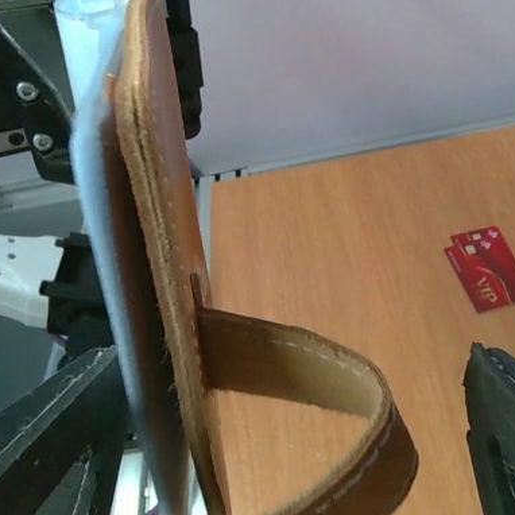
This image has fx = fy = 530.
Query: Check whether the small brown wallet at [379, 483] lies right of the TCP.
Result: Yes.
